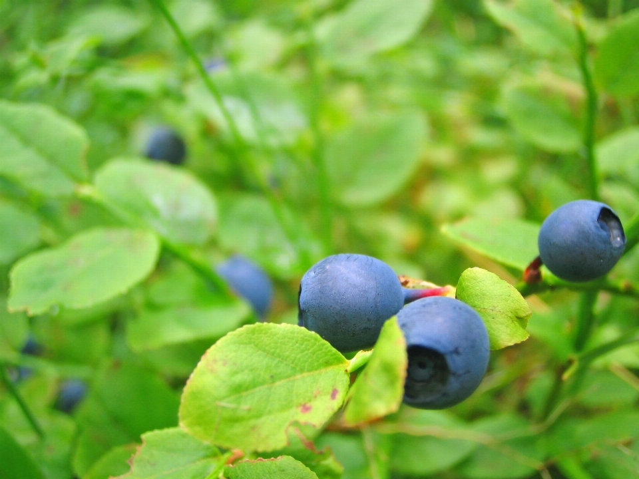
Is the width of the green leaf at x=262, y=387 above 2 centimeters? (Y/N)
N
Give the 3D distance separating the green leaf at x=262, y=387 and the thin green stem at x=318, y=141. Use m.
0.063 meters
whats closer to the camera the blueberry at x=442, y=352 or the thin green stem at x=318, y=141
the blueberry
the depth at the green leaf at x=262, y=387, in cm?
4.7 centimeters
